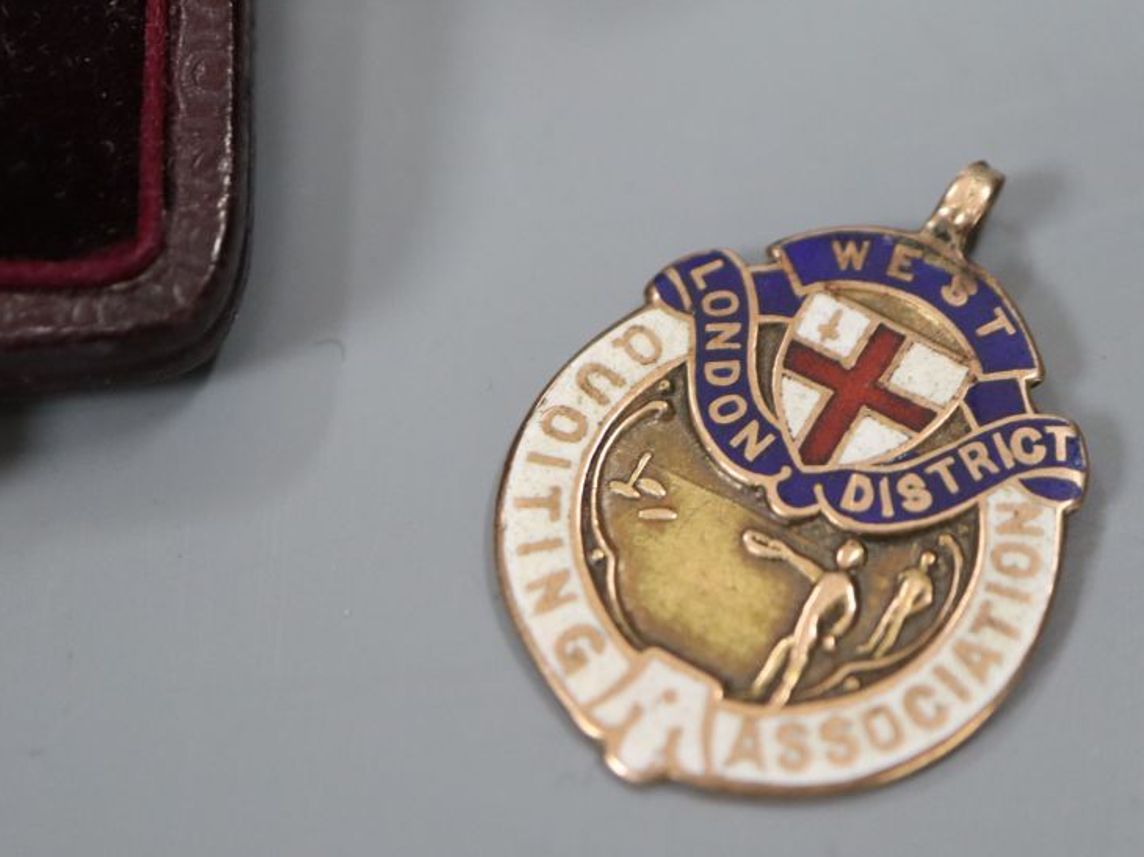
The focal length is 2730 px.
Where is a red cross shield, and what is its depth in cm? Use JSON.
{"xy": [862, 384], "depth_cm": 13.7}
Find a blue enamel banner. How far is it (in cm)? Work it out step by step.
Pixel: (894, 481)
Endpoints: (652, 293), (1082, 472)
Apparent size = √((1082 − 652)² + (472 − 293)²) = 466 px
Actual size ≈ 2.3 cm
Depth = focal length × actual size ÷ apparent size = 2730 × 2.3 ÷ 466 = 13.5 cm
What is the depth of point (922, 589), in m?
0.132
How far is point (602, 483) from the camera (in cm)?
13.6
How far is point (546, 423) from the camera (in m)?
0.138
